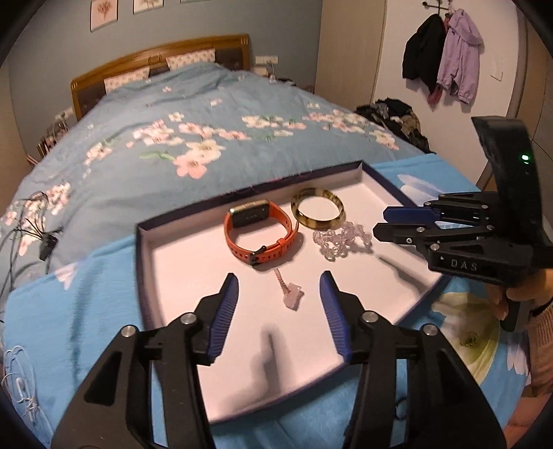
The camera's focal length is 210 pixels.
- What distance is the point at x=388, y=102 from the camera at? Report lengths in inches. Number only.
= 51.6
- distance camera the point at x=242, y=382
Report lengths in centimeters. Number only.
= 12.0
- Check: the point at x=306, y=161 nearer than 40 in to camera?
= yes
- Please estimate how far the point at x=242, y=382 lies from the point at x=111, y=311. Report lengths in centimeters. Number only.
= 13.6
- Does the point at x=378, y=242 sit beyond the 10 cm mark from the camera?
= yes
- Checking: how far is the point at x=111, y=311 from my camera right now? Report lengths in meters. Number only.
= 0.140
